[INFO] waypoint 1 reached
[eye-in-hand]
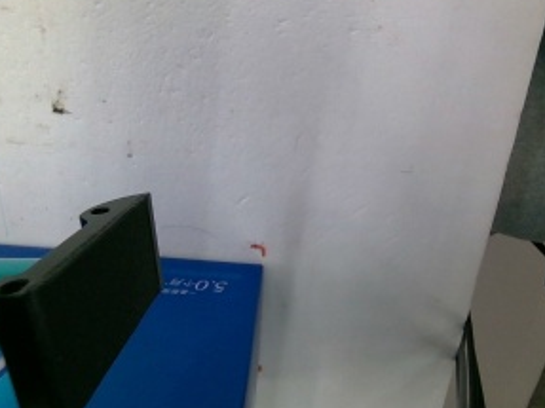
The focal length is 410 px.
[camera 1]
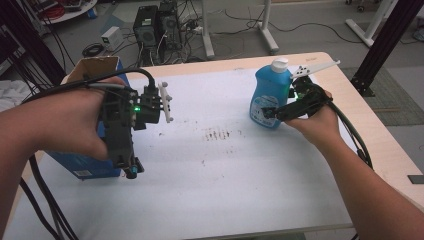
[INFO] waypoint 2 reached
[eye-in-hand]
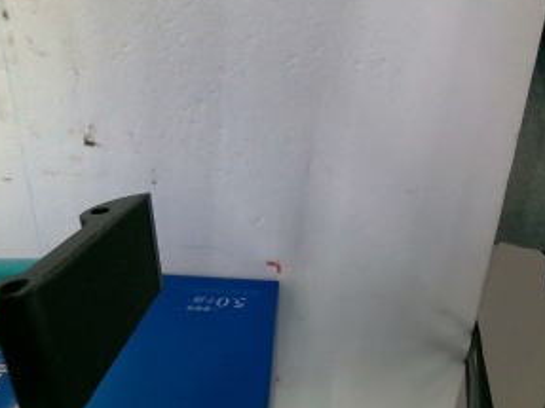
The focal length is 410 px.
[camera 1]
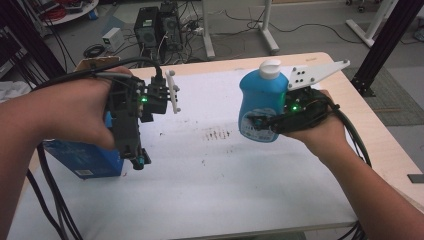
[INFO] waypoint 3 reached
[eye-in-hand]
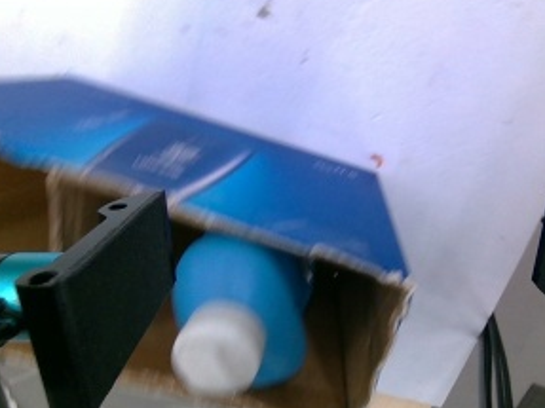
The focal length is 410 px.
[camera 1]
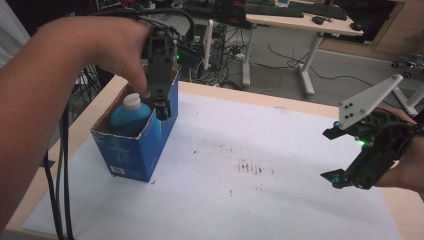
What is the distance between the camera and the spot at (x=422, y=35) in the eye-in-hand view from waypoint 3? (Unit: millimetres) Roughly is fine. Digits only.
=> 279
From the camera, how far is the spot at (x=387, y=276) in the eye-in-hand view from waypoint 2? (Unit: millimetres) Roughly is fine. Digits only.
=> 272
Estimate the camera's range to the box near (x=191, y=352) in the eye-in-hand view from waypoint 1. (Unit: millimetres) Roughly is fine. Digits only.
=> 189
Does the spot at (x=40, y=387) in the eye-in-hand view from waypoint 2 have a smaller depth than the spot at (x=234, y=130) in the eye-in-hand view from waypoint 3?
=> yep
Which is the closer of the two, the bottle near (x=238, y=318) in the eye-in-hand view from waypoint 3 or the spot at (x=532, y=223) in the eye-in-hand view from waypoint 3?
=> bottle near (x=238, y=318) in the eye-in-hand view from waypoint 3
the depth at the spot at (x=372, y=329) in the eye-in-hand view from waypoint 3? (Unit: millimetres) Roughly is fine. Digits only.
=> 206
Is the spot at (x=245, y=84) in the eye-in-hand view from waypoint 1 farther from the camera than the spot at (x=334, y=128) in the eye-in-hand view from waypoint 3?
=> nope
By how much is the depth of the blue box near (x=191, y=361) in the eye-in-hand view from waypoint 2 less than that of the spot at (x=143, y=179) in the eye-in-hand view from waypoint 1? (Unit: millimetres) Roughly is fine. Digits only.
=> 39
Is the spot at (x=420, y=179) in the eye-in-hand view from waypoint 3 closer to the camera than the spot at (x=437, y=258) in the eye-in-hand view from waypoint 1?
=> nope
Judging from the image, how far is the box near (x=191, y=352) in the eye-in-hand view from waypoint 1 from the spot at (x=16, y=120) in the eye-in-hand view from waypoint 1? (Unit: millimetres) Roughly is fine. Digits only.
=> 158
